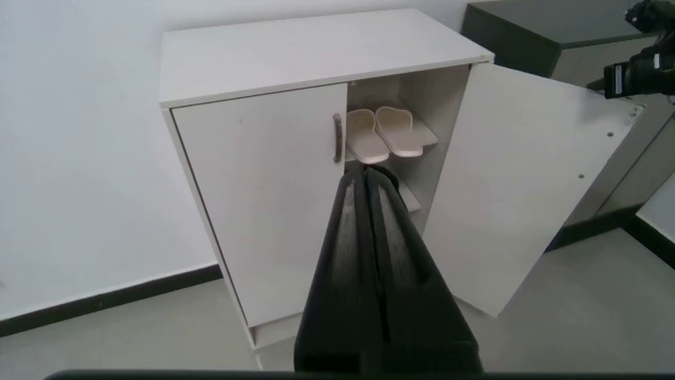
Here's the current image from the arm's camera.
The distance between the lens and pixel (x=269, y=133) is 51.8 cm.
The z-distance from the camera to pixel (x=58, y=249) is 88.5 cm.
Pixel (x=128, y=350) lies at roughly 100.1 cm from the camera.
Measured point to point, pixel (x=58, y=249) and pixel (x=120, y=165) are 32.4 cm apart.
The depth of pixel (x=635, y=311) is 116.3 cm.
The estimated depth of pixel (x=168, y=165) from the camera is 82.6 cm.
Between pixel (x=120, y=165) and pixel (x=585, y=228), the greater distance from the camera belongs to pixel (x=585, y=228).
